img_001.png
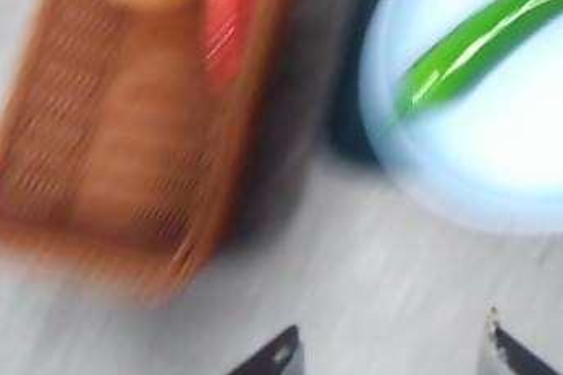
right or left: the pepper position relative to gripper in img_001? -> right
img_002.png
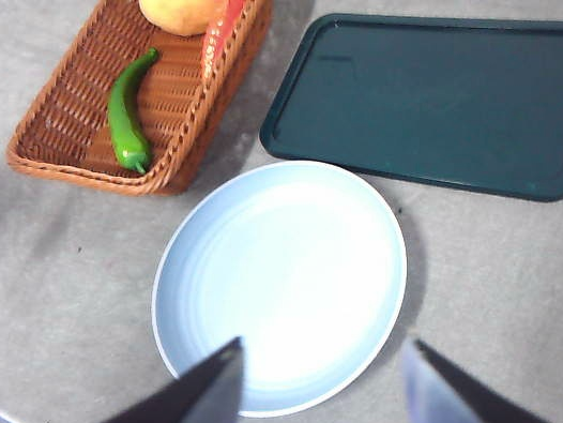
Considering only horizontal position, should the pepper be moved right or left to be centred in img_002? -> right
